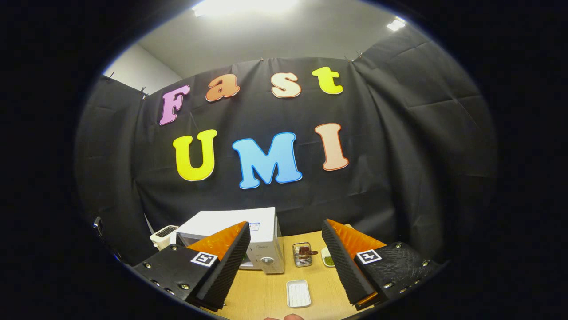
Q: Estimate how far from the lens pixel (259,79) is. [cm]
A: 74.7 centimetres
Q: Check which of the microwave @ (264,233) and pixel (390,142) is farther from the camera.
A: pixel (390,142)
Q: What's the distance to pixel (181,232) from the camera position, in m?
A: 0.380 metres
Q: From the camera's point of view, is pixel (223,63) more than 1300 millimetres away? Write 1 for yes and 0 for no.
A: 0
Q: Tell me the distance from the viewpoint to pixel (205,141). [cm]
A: 69.8 centimetres
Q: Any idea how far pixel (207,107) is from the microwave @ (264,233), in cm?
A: 80.5 centimetres
